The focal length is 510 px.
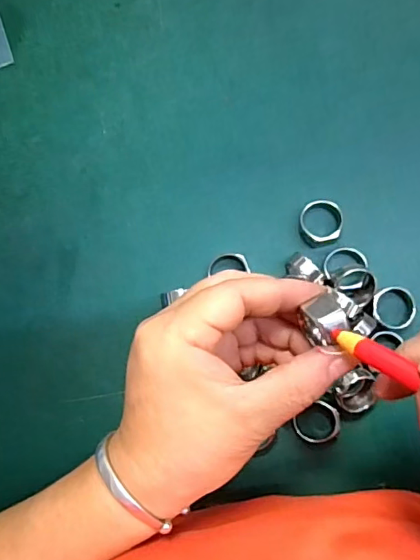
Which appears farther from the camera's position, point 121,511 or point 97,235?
point 97,235

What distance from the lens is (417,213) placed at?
1.083ft

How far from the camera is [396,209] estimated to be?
331mm

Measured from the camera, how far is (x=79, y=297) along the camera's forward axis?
0.332 meters

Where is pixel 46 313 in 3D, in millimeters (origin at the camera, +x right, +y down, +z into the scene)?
(-112, 23, 332)

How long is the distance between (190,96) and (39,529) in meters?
0.271

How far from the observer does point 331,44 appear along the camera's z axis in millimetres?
339

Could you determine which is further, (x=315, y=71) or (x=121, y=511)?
(x=315, y=71)

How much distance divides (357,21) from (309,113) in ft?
0.207

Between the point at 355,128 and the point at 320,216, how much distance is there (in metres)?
0.061

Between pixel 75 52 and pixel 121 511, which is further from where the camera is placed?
pixel 75 52

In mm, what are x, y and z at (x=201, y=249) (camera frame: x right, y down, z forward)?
(-7, -19, 334)

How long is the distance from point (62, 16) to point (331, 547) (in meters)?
0.357

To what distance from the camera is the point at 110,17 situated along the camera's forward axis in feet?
1.138

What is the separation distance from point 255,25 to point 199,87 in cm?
5.2

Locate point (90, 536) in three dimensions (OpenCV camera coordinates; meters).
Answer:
(-0.051, 0.110, 0.207)

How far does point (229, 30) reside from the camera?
1.125 ft

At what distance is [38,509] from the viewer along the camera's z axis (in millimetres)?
219

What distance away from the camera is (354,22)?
0.339 meters

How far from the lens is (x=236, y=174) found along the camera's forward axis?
336 millimetres

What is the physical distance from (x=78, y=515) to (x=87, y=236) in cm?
18.3
